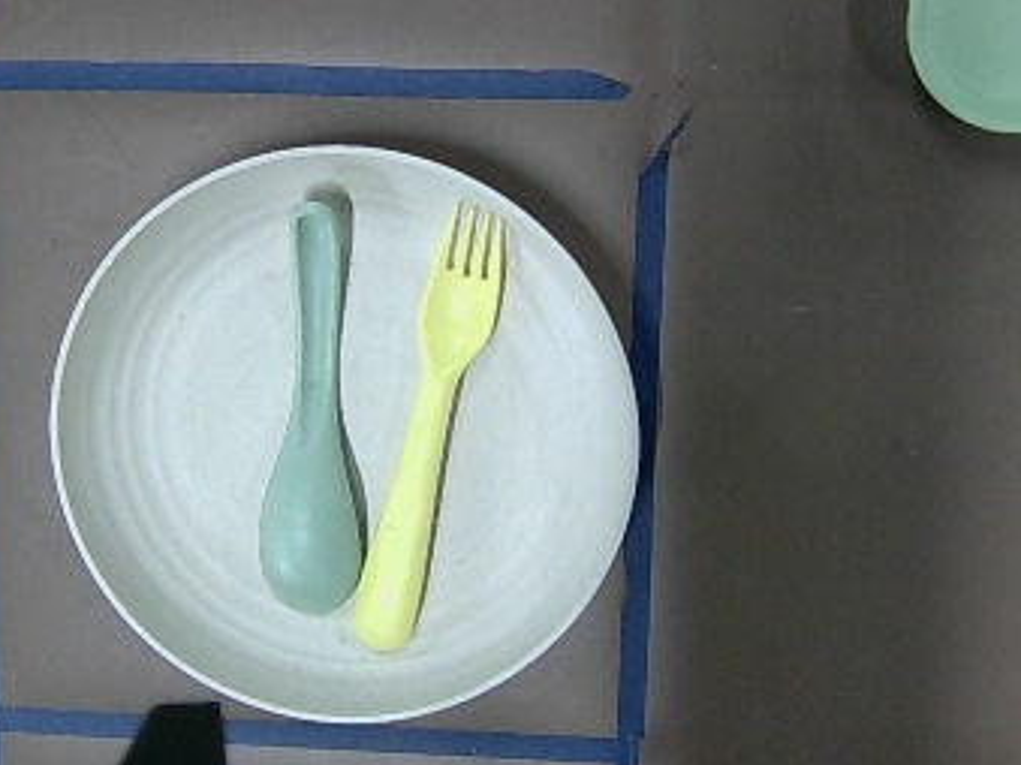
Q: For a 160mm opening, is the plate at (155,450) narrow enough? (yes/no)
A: no
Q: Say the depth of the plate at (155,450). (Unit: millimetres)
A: 503mm
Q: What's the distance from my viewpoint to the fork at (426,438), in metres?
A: 0.485m
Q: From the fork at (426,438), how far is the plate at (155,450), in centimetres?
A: 10.0cm
